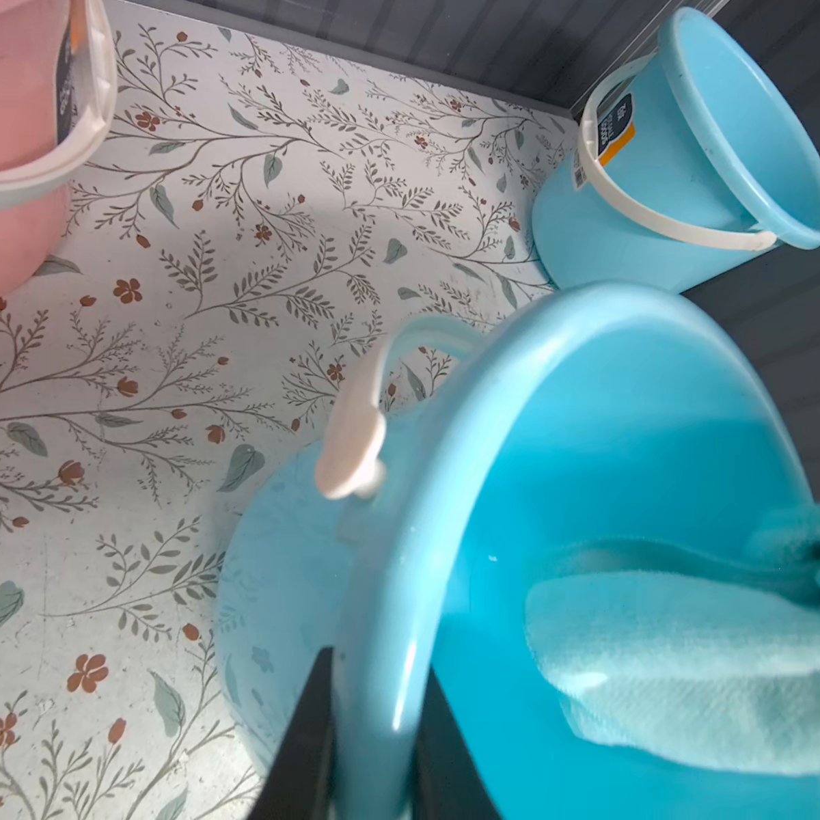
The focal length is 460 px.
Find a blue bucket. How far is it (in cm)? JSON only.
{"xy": [693, 178], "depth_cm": 34.7}
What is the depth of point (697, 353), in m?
0.137
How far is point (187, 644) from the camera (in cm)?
24.3
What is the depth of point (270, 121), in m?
0.382
